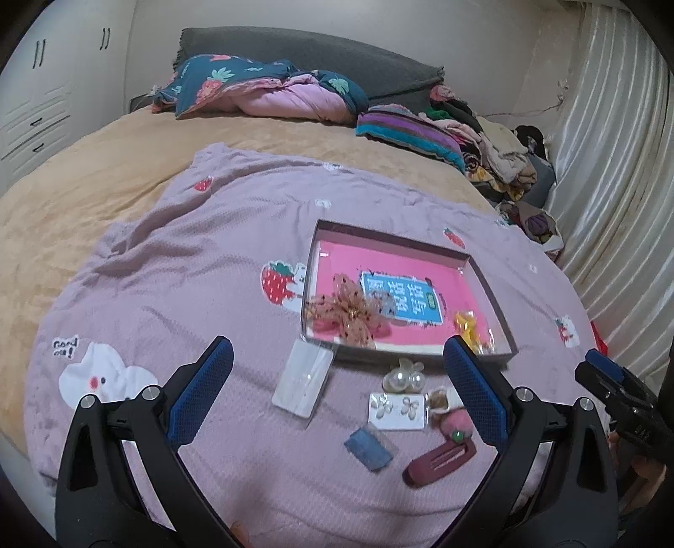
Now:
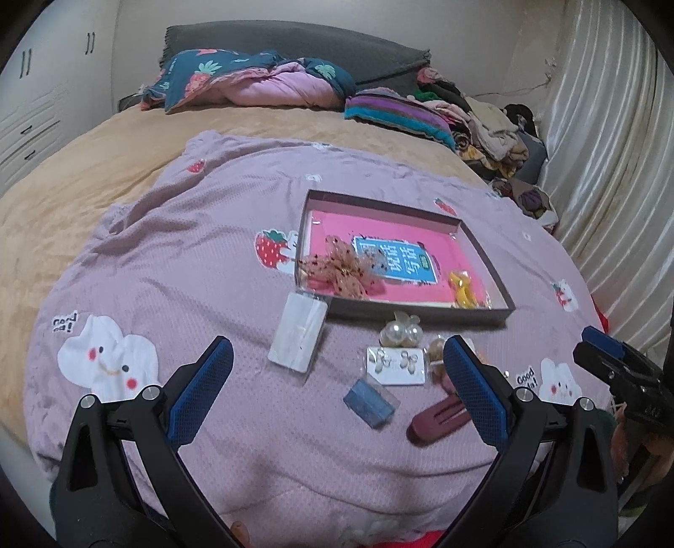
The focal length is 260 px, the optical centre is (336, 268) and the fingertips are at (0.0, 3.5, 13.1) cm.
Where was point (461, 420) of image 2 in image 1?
[455, 464]
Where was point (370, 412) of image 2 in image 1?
[370, 459]
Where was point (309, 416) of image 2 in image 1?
[310, 458]
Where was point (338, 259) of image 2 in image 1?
[346, 300]
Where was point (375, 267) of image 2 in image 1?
[382, 311]
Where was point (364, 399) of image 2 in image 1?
[364, 446]
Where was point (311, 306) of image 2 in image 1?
[317, 355]
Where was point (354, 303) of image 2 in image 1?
[360, 351]
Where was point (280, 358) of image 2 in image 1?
[283, 402]
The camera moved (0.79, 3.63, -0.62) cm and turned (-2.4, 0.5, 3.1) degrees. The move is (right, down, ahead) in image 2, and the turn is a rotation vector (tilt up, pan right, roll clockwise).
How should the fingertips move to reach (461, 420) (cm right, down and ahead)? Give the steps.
Same point in image 1: (455, 464)
Lens distortion: too large to triangulate
Depth ≈ 20.7 cm
Right of the camera ≈ 12.5 cm
Down from the camera ≈ 15.3 cm
From the fingertips = (right, down, depth) − fingertips = (12.5, 15.3, 20.7) − (0.0, 3.5, 13.1) = (12.5, 11.8, 7.6) cm
Between the fingers? no
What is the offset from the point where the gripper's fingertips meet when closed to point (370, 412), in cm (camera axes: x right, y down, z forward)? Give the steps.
Same point in image 1: (370, 459)
Lens distortion: too large to triangulate
Depth ≈ 19.9 cm
Right of the camera ≈ 2.9 cm
Down from the camera ≈ 12.5 cm
From the fingertips = (right, down, depth) − fingertips = (2.9, 12.5, 19.9) − (0.0, 3.5, 13.1) = (2.9, 9.0, 6.8) cm
Between the fingers? no
